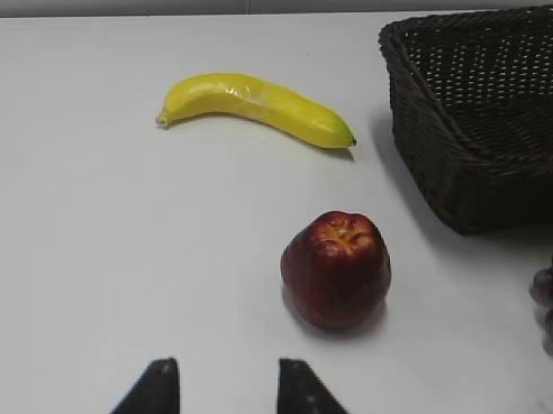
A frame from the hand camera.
* **Euclidean the apple @ column 334, row 270–the banana @ column 257, row 102:** 23 centimetres.
* **estimated depth of the banana @ column 257, row 102:** 51 centimetres.
* **gripper opening for the apple @ column 334, row 270:** 7 centimetres.
